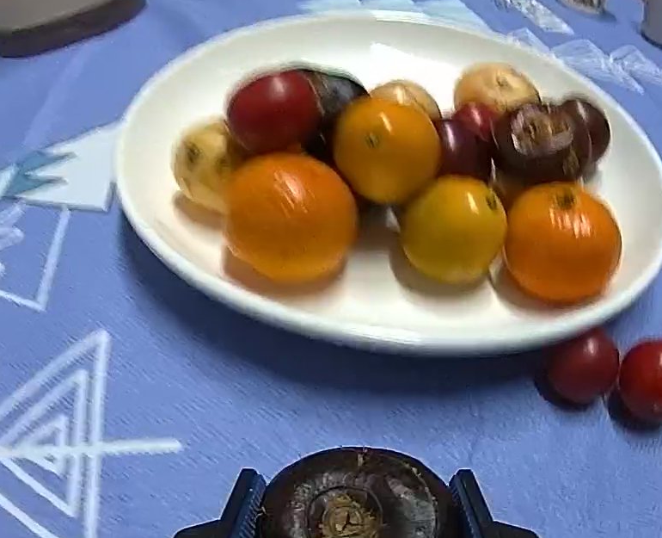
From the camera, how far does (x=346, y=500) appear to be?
10.1 centimetres

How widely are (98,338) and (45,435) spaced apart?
0.04 metres

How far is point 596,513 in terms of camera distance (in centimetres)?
14.2

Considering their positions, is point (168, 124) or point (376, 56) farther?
point (376, 56)

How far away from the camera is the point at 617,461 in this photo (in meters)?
0.15

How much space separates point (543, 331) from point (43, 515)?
169mm

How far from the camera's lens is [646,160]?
227 mm

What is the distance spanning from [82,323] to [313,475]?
0.13 m

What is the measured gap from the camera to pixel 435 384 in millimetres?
176

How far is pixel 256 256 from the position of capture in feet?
0.57

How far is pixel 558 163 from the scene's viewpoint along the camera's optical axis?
0.19 metres

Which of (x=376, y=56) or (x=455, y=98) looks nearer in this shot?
(x=455, y=98)

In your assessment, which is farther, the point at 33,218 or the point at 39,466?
the point at 33,218

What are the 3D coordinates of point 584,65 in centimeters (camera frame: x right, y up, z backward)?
(20.4, 17.6, -38.1)

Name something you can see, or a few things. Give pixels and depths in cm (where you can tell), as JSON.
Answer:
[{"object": "dark purple-brown round fruit", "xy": [357, 532], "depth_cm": 9.6}, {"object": "white oval plate", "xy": [185, 246]}]

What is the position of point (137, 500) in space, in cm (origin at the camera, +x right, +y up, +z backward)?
(-6.1, -7.0, -14.5)

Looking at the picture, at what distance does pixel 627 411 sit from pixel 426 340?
0.295 ft

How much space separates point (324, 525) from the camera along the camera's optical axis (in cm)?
9.6
